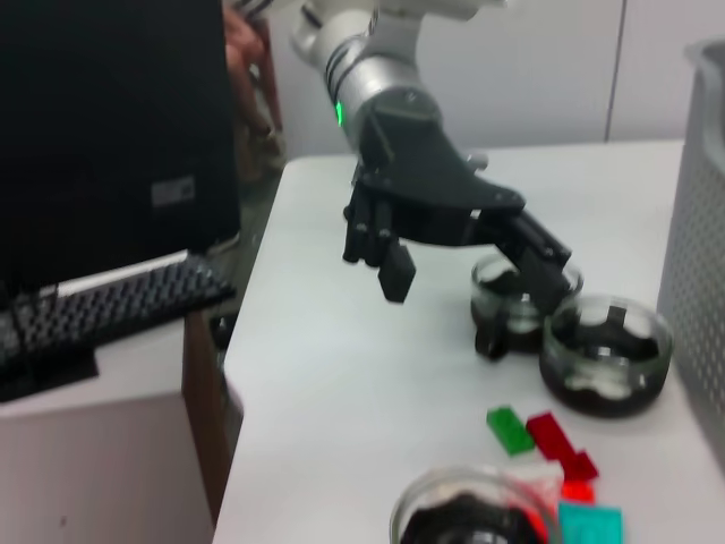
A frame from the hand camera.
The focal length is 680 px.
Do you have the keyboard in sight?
Yes

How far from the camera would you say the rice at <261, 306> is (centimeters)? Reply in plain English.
I'd need a view that shows the rice, and this one doesn't.

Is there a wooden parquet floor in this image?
No

